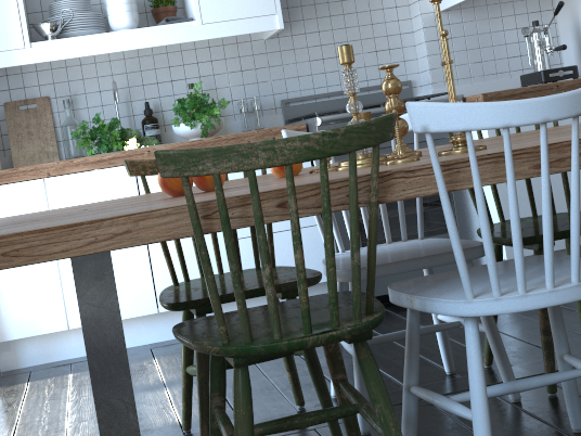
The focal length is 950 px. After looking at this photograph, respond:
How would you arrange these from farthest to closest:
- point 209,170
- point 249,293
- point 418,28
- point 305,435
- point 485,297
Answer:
point 418,28, point 305,435, point 249,293, point 485,297, point 209,170

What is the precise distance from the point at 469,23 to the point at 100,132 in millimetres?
1987

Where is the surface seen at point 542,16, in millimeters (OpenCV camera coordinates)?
(1305, -1045, 4977)

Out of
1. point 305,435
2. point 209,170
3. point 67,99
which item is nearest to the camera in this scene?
point 209,170

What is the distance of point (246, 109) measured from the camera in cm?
474

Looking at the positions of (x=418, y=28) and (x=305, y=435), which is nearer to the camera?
(x=305, y=435)

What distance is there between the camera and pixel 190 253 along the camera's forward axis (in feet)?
14.0

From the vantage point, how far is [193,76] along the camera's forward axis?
15.6ft

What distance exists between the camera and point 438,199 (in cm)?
436

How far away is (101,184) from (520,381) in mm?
2502

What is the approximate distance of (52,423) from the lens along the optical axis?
10.4ft

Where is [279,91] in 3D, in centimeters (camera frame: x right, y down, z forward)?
(-6, -64, 484)

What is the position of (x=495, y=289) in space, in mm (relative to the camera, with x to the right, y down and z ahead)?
(397, 137, 1880)

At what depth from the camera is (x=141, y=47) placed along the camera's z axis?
431cm

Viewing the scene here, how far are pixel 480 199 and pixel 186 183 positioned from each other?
22.1 inches

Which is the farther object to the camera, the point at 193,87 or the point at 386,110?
the point at 193,87

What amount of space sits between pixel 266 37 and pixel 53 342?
5.94ft

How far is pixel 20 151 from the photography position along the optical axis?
179 inches

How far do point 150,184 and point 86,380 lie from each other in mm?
926

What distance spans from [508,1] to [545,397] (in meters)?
2.81

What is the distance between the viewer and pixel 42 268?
4132 mm

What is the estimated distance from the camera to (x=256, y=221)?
173 centimetres

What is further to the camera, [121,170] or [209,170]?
[121,170]
